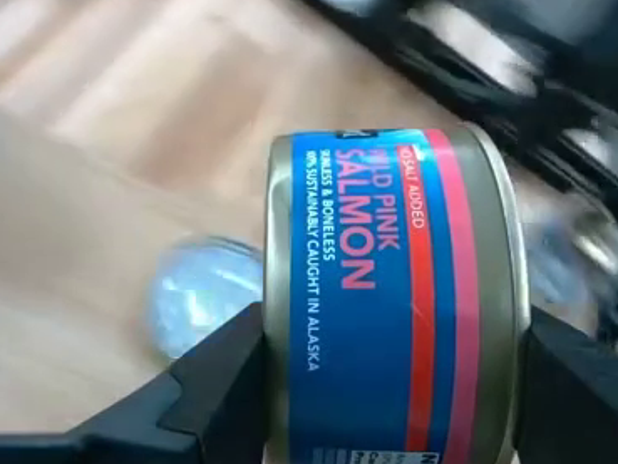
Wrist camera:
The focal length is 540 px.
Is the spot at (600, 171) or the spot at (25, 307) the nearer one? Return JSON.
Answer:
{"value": "spot at (25, 307)"}
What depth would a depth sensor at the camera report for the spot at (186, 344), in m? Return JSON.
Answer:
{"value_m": 0.317}
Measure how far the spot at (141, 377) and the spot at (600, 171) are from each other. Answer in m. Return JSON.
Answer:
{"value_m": 0.600}
